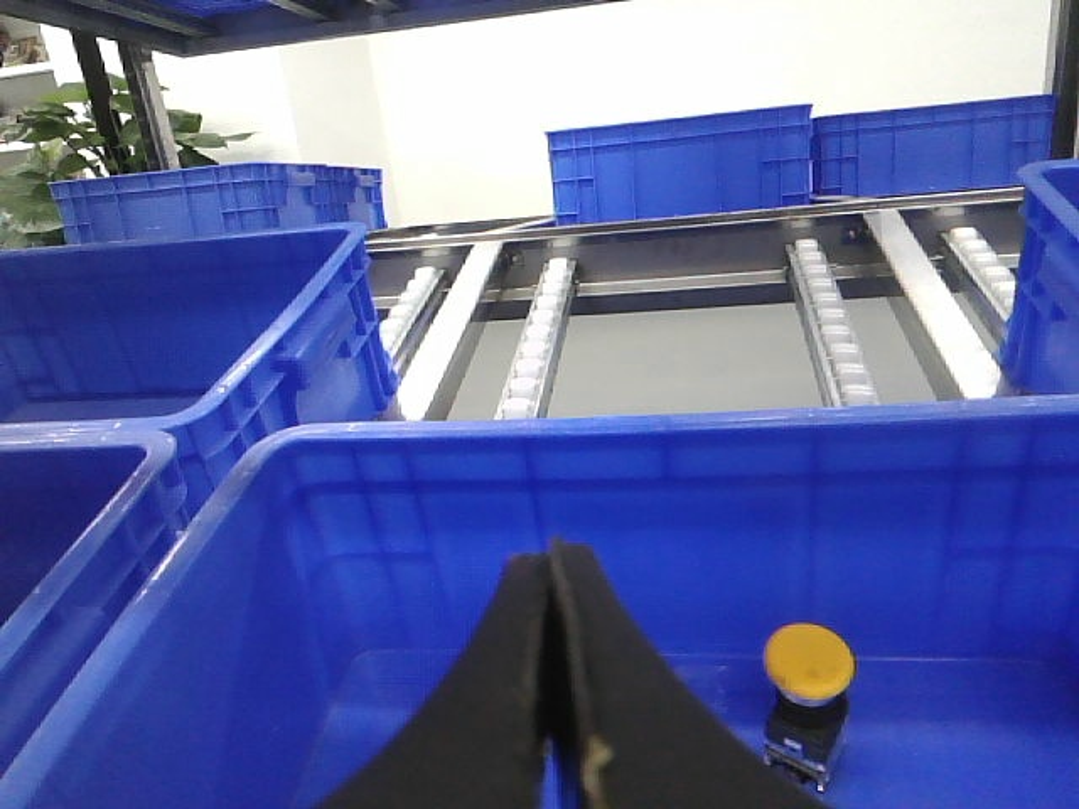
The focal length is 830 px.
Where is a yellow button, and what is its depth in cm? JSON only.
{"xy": [806, 658], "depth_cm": 37.8}
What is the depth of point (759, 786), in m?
0.06
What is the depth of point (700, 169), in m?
1.40
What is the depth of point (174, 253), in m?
0.77
